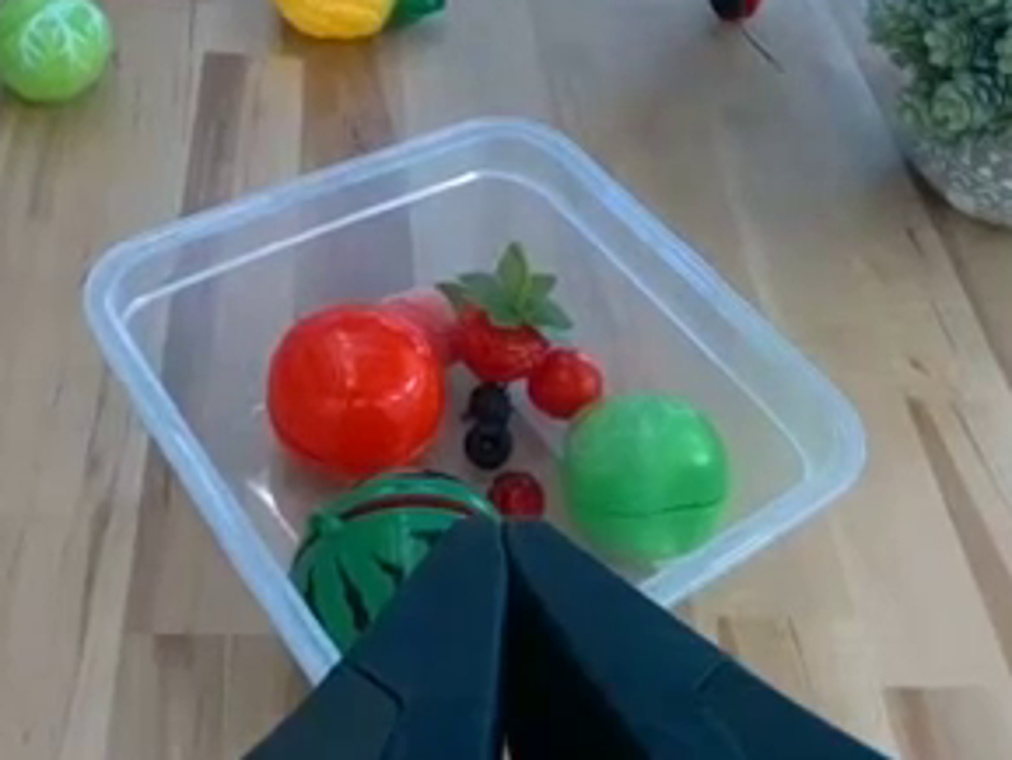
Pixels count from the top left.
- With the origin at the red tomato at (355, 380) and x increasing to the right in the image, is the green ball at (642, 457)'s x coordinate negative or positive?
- Positive
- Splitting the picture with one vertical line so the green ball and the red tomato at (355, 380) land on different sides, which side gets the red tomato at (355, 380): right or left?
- Left
